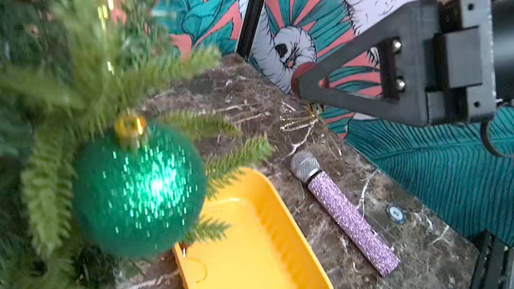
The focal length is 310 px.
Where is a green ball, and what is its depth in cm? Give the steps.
Position in the image: (139, 190)
Edge pixels: (132, 149), (151, 255)
Span in pixels = √((151 − 132)² + (255 − 149)²) = 108 px
Real span ≈ 4.3 cm
Depth = focal length × real span ÷ span in pixels = 310 × 4.3 ÷ 108 = 12.3 cm
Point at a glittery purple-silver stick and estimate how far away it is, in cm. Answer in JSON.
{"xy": [313, 176], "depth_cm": 56.1}
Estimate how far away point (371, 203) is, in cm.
60.5
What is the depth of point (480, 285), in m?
0.543
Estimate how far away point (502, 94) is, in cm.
17.0
